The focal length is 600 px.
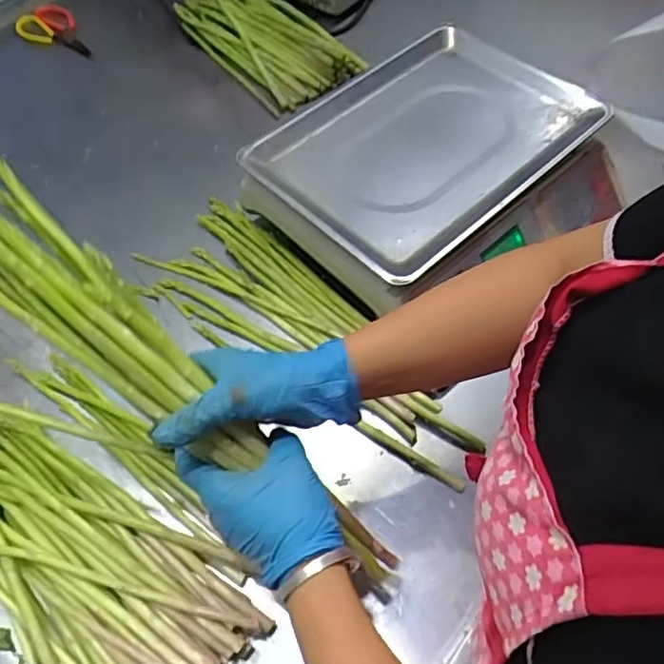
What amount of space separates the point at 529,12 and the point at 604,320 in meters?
1.044

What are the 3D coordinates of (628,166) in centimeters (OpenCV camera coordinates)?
(37.5, -20.9, 75.5)

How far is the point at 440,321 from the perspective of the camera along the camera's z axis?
0.421 m

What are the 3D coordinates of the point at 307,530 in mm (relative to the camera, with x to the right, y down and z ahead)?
(-15, 125, 376)

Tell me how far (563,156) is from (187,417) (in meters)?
0.456

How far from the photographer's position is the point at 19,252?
0.374 metres

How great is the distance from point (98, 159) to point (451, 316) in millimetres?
606

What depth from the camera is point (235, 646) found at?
459mm

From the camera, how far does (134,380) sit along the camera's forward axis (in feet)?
1.278

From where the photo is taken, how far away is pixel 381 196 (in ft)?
1.958

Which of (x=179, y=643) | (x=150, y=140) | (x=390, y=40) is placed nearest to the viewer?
(x=179, y=643)

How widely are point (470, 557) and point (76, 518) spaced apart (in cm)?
33.1

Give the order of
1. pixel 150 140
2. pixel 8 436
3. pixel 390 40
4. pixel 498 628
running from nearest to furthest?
pixel 498 628 < pixel 8 436 < pixel 150 140 < pixel 390 40

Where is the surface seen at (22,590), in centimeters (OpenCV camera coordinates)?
(-24.9, 20.8, 48.0)

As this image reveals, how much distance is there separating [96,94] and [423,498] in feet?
2.166

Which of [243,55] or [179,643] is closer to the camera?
[179,643]

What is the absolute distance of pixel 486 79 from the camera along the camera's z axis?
682 millimetres

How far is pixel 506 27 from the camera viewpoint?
1.122m

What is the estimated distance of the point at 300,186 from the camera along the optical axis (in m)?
0.600

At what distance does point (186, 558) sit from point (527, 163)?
1.613 feet

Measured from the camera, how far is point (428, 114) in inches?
25.76

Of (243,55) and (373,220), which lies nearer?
(373,220)

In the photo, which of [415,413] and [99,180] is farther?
[99,180]
